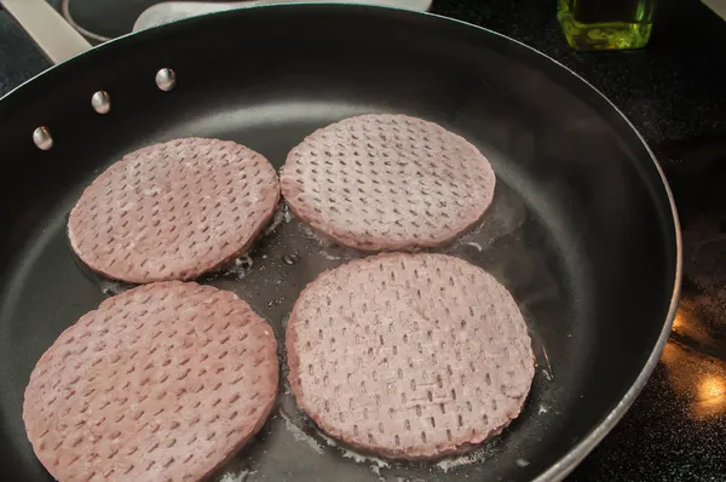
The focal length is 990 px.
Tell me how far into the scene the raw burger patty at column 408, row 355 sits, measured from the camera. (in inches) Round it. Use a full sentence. Relative to the camera, the raw burger patty at column 408, row 355 sits at a depth of 16 inches.
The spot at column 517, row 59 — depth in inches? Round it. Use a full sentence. The spot at column 517, row 59 has a depth from the camera of 19 inches.
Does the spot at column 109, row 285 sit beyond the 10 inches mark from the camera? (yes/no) Yes.
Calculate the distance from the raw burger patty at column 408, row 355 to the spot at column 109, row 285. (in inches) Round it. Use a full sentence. Measured in 3D, the distance from the raw burger patty at column 408, row 355 to the spot at column 109, row 285 is 6 inches.
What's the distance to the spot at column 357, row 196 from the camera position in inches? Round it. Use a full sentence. Along the camera's viewing axis, the spot at column 357, row 196 is 19 inches out.
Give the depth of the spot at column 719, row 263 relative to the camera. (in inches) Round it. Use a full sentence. The range from the camera to the spot at column 719, row 263 is 18 inches.
